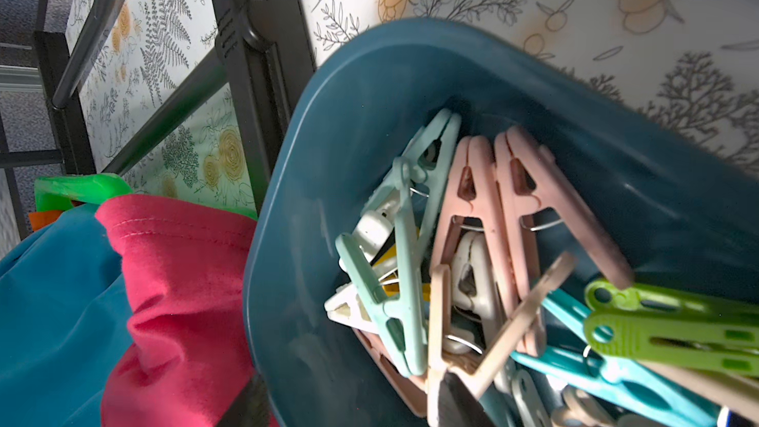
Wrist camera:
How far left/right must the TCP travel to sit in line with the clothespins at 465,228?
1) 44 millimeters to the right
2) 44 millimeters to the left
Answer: 1
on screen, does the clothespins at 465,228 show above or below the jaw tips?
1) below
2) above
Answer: 2
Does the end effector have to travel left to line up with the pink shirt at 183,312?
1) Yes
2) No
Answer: 1
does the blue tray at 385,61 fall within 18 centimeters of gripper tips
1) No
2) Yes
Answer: 2
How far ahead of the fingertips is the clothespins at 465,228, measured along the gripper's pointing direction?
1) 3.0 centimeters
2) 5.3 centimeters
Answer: 2
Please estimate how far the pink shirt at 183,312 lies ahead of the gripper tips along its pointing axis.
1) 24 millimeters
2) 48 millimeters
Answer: 2
